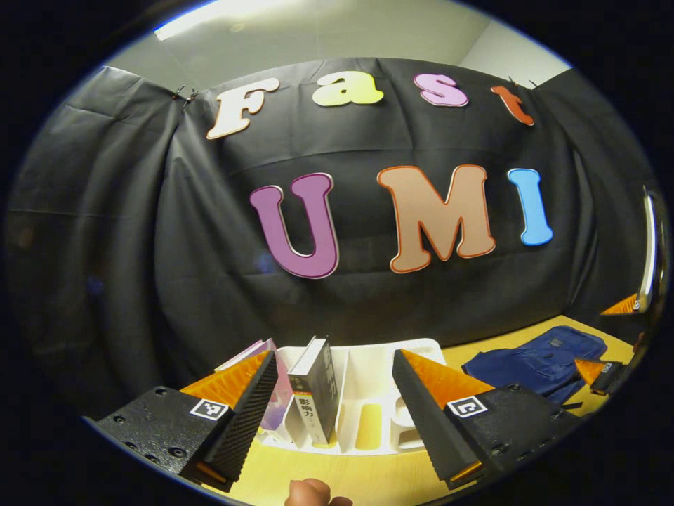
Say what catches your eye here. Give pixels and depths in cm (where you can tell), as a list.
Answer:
- white bookshelf [369, 372]: 42.5 cm
- pink book [279, 400]: 32.0 cm
- dark book [320, 390]: 29.0 cm
- schoolbag [541, 358]

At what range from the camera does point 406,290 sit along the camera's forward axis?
60.6 cm

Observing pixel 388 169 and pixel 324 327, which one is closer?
pixel 388 169

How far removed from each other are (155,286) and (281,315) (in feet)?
1.416

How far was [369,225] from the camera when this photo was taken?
0.583 meters

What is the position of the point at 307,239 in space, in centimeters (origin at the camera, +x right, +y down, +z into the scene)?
(-8.1, -4.2, 60.4)

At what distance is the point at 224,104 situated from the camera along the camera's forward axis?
2.077ft

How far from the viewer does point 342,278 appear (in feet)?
2.063

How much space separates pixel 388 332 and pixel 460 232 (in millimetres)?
406

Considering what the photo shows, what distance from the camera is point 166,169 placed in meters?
0.563

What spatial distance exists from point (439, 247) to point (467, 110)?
585mm

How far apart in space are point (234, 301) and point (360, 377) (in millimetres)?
477

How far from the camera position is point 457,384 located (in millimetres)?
86

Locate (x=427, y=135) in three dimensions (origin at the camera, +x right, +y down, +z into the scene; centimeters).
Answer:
(27.4, -40.2, 55.6)

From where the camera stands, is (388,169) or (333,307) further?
(333,307)

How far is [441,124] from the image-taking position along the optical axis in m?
0.551

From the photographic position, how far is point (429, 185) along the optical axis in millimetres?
534
